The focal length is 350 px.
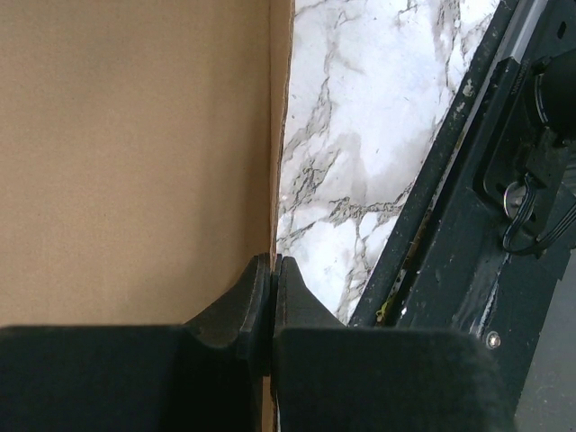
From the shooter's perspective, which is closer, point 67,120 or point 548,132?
point 67,120

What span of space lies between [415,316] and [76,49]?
0.227 meters

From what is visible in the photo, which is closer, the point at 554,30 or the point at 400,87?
the point at 400,87

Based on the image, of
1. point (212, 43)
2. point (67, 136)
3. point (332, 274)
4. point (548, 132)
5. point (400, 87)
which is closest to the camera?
point (67, 136)

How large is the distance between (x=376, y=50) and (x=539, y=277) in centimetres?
20.2

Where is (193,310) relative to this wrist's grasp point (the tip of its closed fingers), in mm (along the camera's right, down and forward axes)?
(-40, 24, 17)

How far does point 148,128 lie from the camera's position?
16.1 cm

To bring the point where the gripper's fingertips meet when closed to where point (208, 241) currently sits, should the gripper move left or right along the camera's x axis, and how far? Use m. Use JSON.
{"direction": "left", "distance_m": 0.033}

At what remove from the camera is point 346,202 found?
0.202m

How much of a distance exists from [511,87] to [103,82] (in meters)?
0.267

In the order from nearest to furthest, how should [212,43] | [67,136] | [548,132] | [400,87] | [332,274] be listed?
[67,136]
[212,43]
[332,274]
[400,87]
[548,132]

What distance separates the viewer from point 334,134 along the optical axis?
0.200m

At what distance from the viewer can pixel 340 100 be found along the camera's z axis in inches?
7.95

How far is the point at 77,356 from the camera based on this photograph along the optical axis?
0.032 meters

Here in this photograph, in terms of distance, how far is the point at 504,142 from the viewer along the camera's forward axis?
244 millimetres

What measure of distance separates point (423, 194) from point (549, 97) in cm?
11.4

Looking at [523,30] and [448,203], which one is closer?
[448,203]

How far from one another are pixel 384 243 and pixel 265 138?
0.308ft

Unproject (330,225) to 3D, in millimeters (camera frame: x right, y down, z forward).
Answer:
(22, 3, 197)

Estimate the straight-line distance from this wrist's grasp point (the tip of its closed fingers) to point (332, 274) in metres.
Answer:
0.057

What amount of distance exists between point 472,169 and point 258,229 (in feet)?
0.523

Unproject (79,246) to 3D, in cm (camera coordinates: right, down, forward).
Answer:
(-9.0, 1.1, 14.9)

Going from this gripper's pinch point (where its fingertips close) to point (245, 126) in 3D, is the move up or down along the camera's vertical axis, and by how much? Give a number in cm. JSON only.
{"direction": "up", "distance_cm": 6.6}

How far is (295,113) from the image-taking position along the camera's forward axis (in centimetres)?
19.1

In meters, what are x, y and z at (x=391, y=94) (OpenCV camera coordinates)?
(0.061, -0.077, 0.216)

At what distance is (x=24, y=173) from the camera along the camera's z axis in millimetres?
142

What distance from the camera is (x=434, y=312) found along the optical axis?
22.5cm
